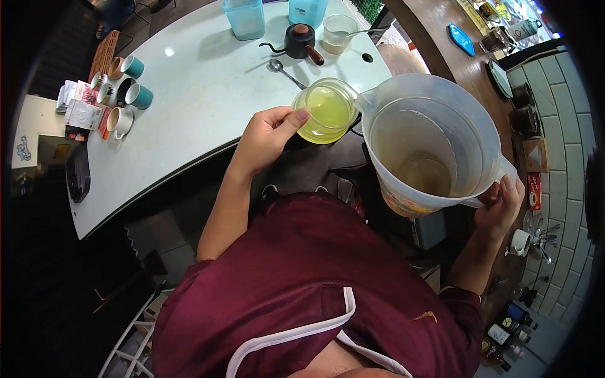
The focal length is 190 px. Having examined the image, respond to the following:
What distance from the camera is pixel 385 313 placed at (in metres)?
0.158

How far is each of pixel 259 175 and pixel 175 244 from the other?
103.4 centimetres

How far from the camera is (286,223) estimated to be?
320 mm

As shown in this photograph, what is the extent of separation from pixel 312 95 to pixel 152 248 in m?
1.801

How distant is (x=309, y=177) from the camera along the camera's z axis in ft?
4.721

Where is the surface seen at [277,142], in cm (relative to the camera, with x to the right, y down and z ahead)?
(-3.5, -6.7, 23.7)

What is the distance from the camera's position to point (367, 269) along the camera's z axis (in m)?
0.228

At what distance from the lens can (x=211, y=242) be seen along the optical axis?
0.289m

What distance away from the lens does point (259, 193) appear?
139.2 cm

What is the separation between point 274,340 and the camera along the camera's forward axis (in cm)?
11.0

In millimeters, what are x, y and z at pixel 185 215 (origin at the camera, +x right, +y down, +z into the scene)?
(-1045, 181, 1453)

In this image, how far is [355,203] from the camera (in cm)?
120.2

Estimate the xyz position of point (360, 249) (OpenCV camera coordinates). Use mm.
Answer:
(83, 82, 275)

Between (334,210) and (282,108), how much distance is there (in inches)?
8.82

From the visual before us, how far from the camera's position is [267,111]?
239 mm

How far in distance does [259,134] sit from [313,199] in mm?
232
